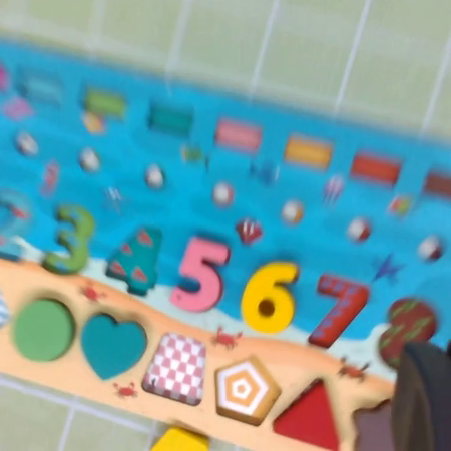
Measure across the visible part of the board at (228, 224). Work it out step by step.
Physical size ≈ 19.1 cm
Edge pixels: (179, 425), (258, 103)
Apparent size = √((258 − 179)² + (425 − 103)²) = 332 px
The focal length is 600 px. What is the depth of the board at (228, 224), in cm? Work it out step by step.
Distance from the camera = focal length × physical size / apparent size = 600 × 19.1 / 332 = 34.5 cm
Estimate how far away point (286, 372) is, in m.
0.34
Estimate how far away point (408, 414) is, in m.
0.10
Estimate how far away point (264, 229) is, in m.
0.34
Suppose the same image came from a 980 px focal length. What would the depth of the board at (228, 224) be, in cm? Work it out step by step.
Distance from the camera = focal length × physical size / apparent size = 980 × 19.1 / 332 = 56.4 cm
